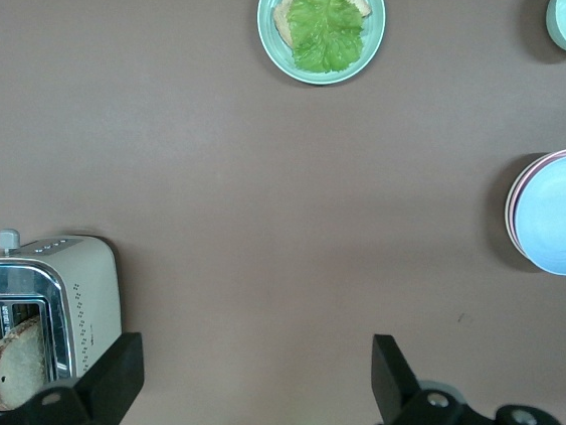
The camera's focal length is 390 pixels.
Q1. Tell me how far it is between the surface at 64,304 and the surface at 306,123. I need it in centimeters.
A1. 44.0 centimeters

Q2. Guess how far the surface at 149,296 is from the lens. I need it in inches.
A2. 26.7 inches

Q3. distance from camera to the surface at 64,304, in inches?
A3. 19.6 inches

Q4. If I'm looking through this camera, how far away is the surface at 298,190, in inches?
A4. 25.9 inches

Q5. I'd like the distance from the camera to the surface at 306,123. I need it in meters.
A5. 0.643 meters

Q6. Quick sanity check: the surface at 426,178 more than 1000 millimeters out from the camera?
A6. No

